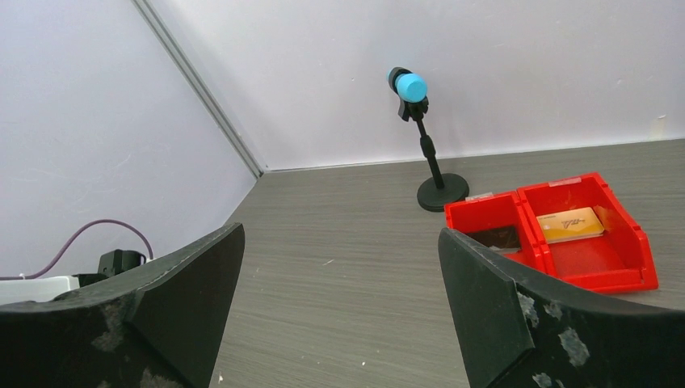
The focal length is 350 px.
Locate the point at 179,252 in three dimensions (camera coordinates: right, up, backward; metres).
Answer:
(-0.052, -0.018, -0.110)

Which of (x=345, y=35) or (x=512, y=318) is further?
(x=345, y=35)

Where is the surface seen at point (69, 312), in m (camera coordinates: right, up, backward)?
(-0.046, -0.020, -0.058)

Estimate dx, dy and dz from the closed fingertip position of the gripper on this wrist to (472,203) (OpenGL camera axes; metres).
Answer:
(0.222, 0.003, -0.448)

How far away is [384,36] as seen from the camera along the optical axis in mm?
734

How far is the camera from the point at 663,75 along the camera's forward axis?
58.6cm

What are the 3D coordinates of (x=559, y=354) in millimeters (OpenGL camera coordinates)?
(41, -31, -66)

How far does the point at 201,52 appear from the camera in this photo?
0.96 meters

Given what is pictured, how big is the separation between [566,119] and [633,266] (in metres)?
0.34

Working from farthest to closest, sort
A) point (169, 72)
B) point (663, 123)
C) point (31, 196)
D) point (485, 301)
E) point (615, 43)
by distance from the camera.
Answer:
point (169, 72) > point (31, 196) > point (663, 123) > point (615, 43) > point (485, 301)

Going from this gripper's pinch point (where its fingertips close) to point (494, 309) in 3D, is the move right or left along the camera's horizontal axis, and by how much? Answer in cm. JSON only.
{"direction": "right", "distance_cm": 4.4}

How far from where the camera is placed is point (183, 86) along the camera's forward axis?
3.316 ft

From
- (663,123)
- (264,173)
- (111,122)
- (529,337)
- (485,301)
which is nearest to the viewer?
(529,337)

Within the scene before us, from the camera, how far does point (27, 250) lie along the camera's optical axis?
714 millimetres

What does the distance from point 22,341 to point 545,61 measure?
77.4cm

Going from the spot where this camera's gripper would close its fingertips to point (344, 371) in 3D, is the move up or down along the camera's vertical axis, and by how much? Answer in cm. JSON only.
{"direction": "down", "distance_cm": 26.1}

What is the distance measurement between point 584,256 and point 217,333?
0.58 m

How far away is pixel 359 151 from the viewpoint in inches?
38.62

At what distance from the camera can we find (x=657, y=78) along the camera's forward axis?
0.59m

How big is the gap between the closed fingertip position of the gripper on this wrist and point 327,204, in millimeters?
755

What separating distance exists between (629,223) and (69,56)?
1103 millimetres

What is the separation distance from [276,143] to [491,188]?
65.8 cm

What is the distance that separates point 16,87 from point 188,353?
904 mm

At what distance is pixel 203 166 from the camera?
41.92 inches

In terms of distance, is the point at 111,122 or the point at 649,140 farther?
the point at 111,122

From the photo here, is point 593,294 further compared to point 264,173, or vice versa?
point 264,173

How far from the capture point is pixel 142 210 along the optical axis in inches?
35.81
